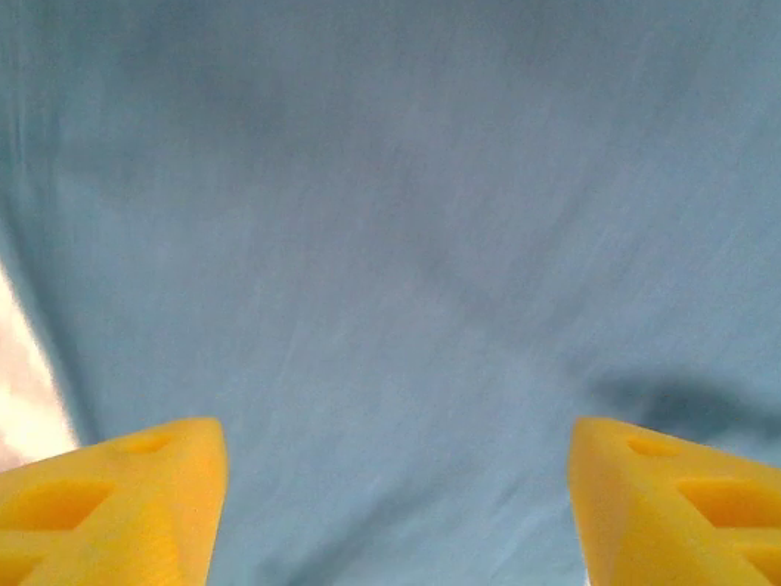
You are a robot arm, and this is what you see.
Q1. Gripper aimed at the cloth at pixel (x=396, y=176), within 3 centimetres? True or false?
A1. True

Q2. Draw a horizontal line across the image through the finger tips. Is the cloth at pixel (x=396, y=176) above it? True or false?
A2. True

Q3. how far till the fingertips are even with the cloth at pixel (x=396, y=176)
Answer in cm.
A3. 7.9

